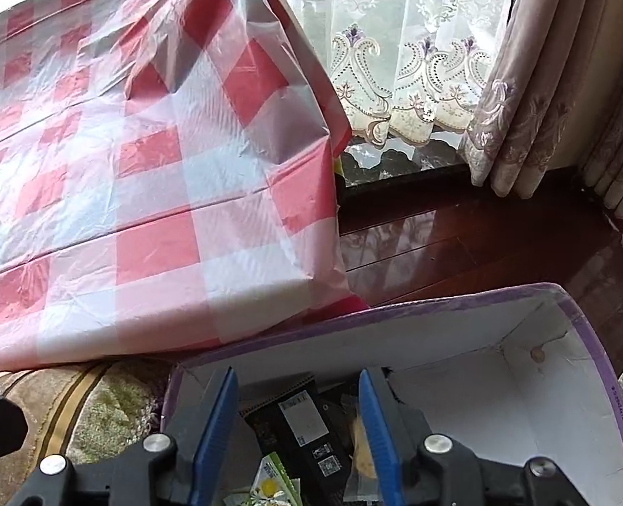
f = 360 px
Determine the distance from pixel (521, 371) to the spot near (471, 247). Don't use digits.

eight hundred fifty millimetres

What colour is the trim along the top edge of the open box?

Purple

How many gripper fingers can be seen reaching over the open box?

There are two gripper fingers.

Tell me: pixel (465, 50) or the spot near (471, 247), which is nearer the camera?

pixel (465, 50)

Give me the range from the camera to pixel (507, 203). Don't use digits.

one thousand two hundred twenty millimetres

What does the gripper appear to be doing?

Reaching for packets in a box

